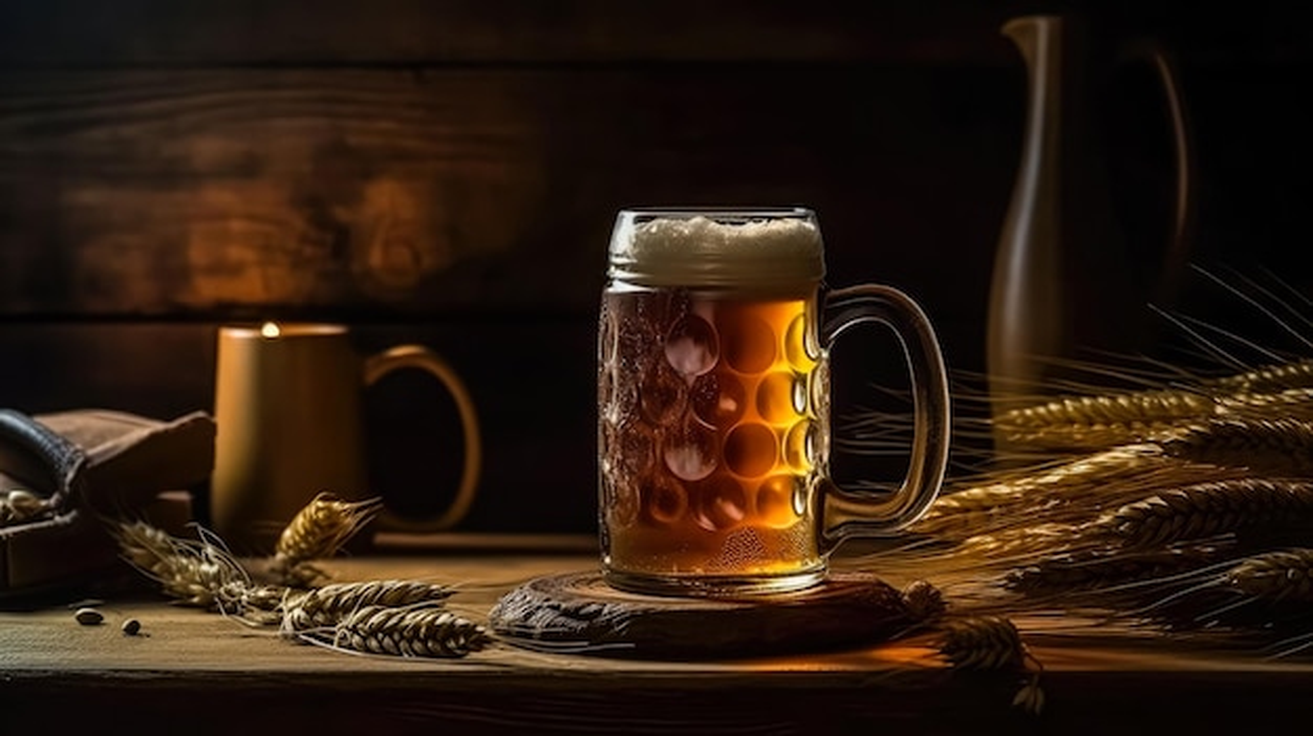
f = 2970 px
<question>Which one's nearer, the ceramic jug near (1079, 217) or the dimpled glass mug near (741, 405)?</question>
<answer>Should be the dimpled glass mug.</answer>
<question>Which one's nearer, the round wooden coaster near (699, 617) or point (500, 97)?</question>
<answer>Should be the round wooden coaster near (699, 617).</answer>
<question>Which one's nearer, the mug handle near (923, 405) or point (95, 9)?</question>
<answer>Should be the mug handle near (923, 405).</answer>
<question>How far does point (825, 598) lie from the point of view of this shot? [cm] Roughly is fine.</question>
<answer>Estimated at 132 cm.</answer>
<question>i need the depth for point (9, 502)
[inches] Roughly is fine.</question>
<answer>Roughly 57 in from the viewpoint.</answer>
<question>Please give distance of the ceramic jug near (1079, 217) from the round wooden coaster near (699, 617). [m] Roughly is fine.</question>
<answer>0.38 m or so.</answer>
